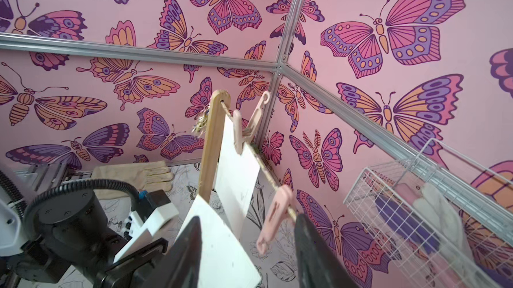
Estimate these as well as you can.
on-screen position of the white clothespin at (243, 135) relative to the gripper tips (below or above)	above
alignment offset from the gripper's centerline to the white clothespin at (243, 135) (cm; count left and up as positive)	0.8, -3.1
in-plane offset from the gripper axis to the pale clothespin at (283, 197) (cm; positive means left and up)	-2.8, -4.1
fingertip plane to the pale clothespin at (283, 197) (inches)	2.1
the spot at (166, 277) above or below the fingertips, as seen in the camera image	below
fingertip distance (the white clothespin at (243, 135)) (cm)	13.3
